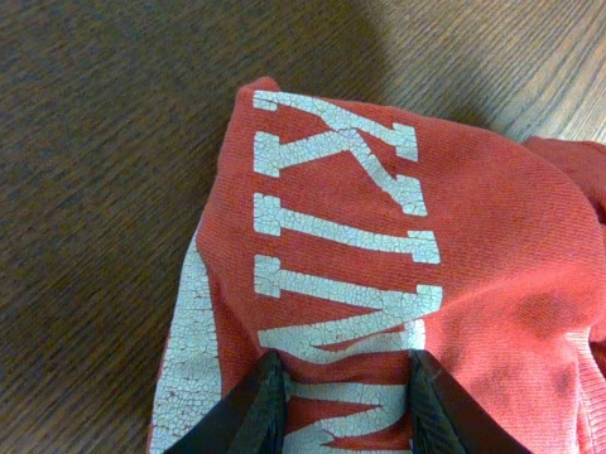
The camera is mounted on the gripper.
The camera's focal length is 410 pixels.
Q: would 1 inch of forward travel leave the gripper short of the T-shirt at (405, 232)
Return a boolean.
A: False
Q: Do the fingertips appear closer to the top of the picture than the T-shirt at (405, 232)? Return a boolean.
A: False
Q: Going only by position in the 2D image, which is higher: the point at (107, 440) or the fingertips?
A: The fingertips
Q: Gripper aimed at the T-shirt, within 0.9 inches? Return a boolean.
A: False
